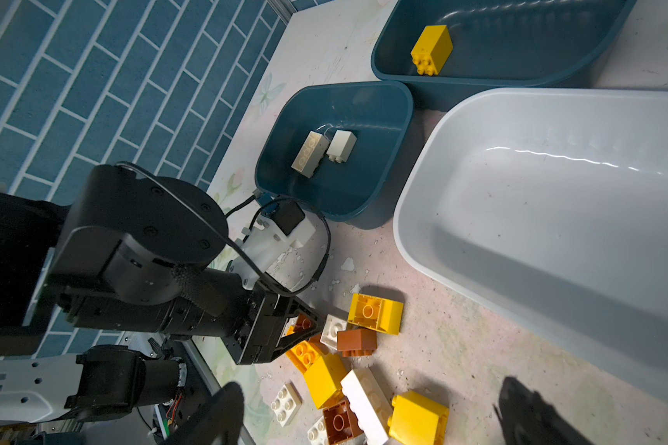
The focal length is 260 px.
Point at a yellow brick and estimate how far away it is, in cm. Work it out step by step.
Location: (434, 47)
Edge pixels: (417, 41), (447, 58)
Apparent size = sqrt((447 - 417)^2 + (58 - 41)^2) = 34 px
Actual size ≈ 4.4 cm
Depth = focal length * actual size / apparent size = 260 * 4.4 / 34 = 33.6 cm
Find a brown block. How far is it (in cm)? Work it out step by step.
Location: (356, 341)
Edge pixels: (337, 343), (376, 340)
Apparent size = sqrt((376 - 337)^2 + (343 - 340)^2) = 39 px
Actual size ≈ 4.2 cm
Depth = focal length * actual size / apparent size = 260 * 4.2 / 39 = 28.0 cm
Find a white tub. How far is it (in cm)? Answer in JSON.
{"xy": [565, 204], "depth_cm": 22.9}
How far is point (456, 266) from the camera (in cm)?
26.5
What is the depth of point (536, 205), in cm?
24.1
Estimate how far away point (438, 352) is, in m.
0.253
